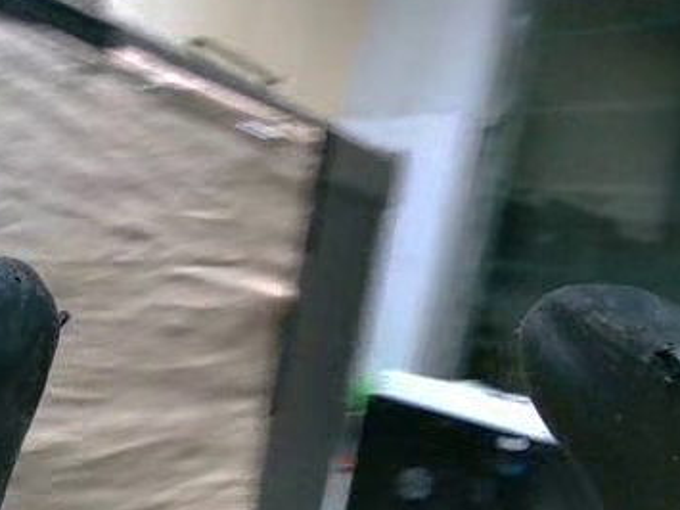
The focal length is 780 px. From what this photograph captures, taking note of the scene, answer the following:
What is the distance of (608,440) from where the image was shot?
0.089 m

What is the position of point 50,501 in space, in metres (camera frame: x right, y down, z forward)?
(-0.135, 0.115, 0.350)

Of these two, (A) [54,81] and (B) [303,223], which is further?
(B) [303,223]

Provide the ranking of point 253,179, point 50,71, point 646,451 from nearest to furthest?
point 646,451, point 50,71, point 253,179

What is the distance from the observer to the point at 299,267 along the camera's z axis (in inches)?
17.87

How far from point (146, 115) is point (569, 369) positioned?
31.8 centimetres

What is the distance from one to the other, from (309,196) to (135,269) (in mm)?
122

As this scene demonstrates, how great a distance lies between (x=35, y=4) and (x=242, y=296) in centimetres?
18.5

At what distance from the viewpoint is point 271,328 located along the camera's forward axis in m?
0.444

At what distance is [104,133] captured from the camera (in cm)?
36.0

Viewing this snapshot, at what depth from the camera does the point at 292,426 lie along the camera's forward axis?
465 millimetres

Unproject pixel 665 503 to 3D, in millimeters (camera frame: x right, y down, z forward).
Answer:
(31, 24, 81)

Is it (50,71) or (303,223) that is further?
(303,223)

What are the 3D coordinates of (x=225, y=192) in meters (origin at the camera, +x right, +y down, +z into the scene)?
(-0.063, -0.034, 0.412)

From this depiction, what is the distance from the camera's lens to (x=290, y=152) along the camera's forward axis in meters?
0.442

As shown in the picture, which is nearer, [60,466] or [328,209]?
[60,466]

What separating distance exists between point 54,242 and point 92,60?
8.9cm

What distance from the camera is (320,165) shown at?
45.9cm

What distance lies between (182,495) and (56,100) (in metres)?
0.213

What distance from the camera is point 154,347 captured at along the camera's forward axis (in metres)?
0.387

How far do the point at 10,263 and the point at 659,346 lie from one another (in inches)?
2.83

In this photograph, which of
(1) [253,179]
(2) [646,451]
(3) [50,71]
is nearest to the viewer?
(2) [646,451]

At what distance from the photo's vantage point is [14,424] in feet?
0.275
